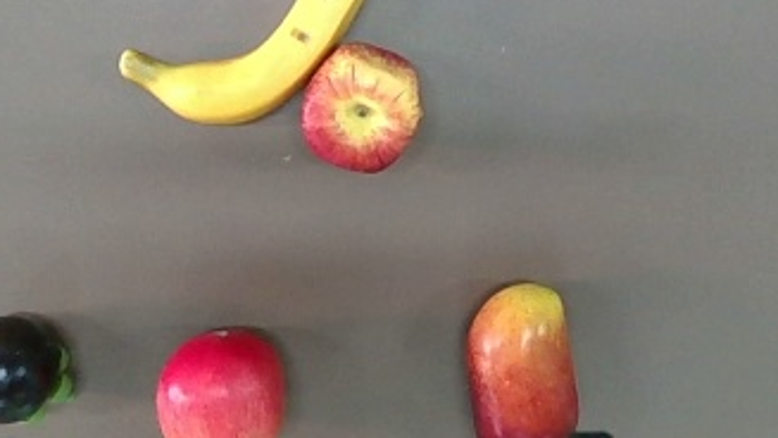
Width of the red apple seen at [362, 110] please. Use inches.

2.5 inches

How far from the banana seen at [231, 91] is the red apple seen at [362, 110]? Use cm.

8.0 centimetres

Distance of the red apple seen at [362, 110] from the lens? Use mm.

498 millimetres

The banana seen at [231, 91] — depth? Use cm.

52.6 centimetres

